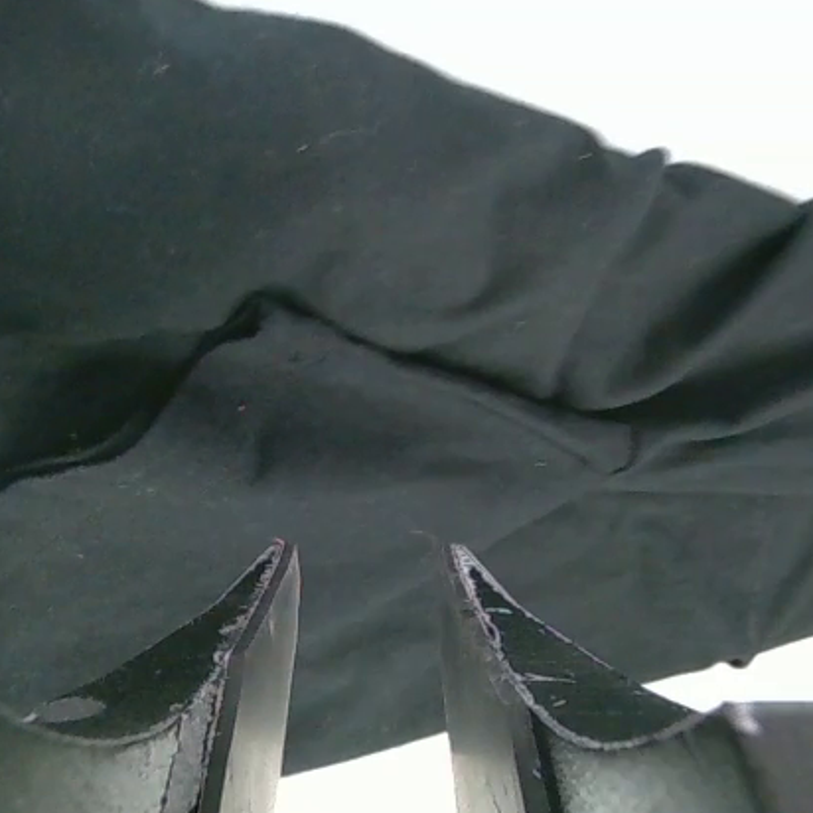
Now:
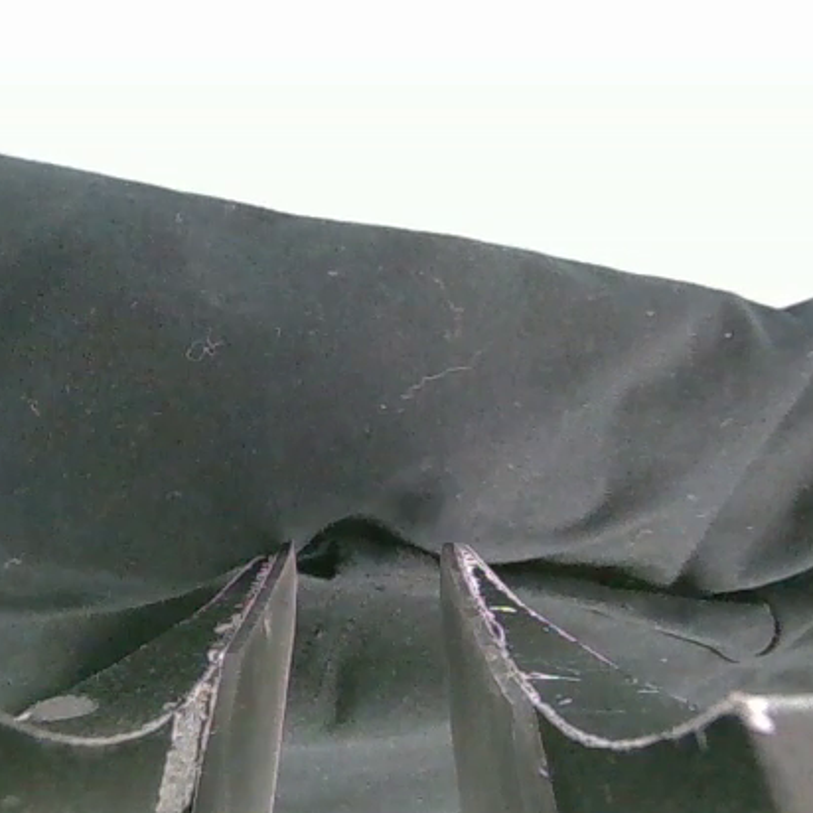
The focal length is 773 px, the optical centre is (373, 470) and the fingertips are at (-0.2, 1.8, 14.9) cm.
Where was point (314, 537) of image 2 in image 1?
[240, 304]
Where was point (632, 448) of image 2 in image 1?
[508, 238]
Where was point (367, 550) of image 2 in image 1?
[285, 311]
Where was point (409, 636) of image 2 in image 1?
[322, 413]
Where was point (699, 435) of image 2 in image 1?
[564, 231]
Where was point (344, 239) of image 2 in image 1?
[269, 15]
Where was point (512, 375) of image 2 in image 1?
[407, 147]
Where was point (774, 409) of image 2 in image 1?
[625, 221]
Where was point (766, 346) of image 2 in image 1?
[614, 168]
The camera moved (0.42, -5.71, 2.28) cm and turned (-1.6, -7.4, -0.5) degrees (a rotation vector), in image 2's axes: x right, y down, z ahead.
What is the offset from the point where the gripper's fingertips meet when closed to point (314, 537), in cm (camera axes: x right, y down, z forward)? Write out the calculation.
In image 1: (240, 304)
Lens distortion: small
Without the rotation = (240, 304) rotated by (1.6, 7.4, 0.5) degrees = (342, 283)
Parallax in y = 283 − 537 = -254 px
Pixels from centre = 283 − 470 = -187 px
Depth = (focal length × move down − pixels from centre × move ahead) ÷ parallax = (773 × (-5.71) − (-187) × 2.28) ÷ (-254) = (-4413.83 − (-426.36)) ÷ (-254) = -3987.47 ÷ (-254) = 15.7 cm
Right of the camera = (x − centre x) × depth ÷ focal length = (314 − 373) × 15.7 ÷ 773 = -1.2 cm
Down from the camera = (y − centre y) × depth ÷ focal length = (537 − 470) × 15.7 ÷ 773 = 1.4 cm
Offset = (right, down, depth) − fingertips = (-1.2, 1.4, 15.7) − (-0.2, 1.8, 14.9) = (-1.0, -0.4, 0.8) cm
Between the fingers? maybe
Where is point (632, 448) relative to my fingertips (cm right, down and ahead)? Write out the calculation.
In image 1: (508, 238)
Lens distortion: small
Without the rotation = (508, 238) rotated by (1.6, 7.4, 0.5) degrees = (618, 208)
Parallax in y = 208 − 448 = -240 px
Pixels from centre = 208 − 470 = -262 px
Depth = (focal length × move down − pixels from centre × move ahead) ÷ parallax = (773 × (-5.71) − (-262) × 2.28) ÷ (-240) = (-4413.83 − (-597.36)) ÷ (-240) = -3816.47 ÷ (-240) = 15.9 cm
Right of the camera = (x − centre x) × depth ÷ focal length = (632 − 373) × 15.9 ÷ 773 = 5.3 cm
Down from the camera = (y − centre y) × depth ÷ focal length = (448 − 470) × 15.9 ÷ 773 = -0.5 cm
Offset = (right, down, depth) − fingertips = (5.3, -0.5, 15.9) − (-0.2, 1.8, 14.9) = (5.5, -2.3, 1.0) cm
Between the fingers? no
